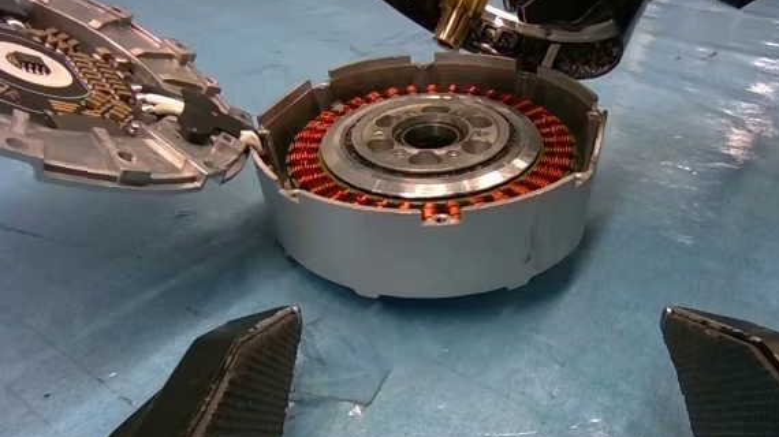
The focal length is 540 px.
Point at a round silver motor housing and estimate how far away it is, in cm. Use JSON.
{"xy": [375, 251], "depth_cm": 12.2}
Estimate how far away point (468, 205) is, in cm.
12.5
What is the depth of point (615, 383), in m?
0.122
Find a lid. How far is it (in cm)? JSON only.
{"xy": [107, 105], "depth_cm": 11.7}
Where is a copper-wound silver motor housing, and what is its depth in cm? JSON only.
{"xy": [407, 249], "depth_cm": 12.0}
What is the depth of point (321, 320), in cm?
13.4
